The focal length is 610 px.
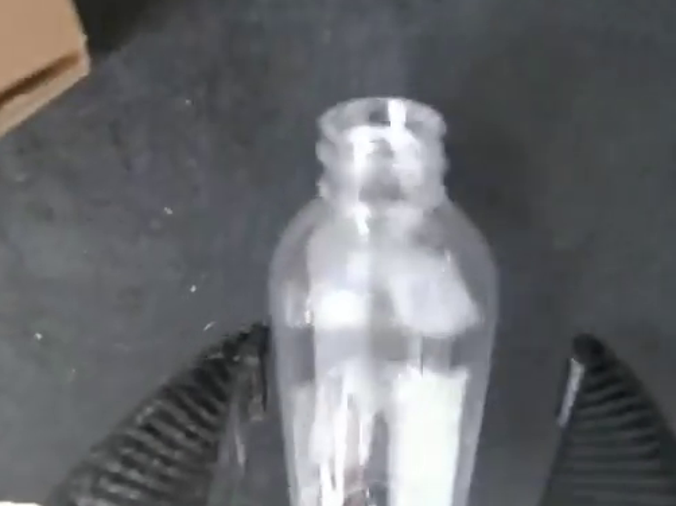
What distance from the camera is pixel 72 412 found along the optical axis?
0.18 m

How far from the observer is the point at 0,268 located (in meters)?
0.15

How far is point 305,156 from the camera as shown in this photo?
12.5 cm

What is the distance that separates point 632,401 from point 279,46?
0.284 ft

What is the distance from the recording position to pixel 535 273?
13.3cm

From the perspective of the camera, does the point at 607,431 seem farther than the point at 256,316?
No

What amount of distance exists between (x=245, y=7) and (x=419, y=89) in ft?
0.11

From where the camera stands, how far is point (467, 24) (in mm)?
108

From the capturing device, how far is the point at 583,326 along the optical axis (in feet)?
0.45

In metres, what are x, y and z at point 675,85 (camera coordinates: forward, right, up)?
(0.108, 0.059, 0.029)

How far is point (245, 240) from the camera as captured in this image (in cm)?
13.9

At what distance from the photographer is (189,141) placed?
0.416 feet

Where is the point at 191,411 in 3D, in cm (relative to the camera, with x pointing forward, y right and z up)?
(10.2, -2.4, -2.7)

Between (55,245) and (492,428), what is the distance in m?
0.12

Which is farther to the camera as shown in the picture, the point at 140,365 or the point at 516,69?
the point at 140,365

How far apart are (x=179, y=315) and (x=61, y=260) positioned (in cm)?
3.1

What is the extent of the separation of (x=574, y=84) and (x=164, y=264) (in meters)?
0.10

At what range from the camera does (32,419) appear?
0.613 feet

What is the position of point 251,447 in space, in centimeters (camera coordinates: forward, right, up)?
(17.9, -2.6, -5.7)

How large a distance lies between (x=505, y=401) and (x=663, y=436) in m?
0.06
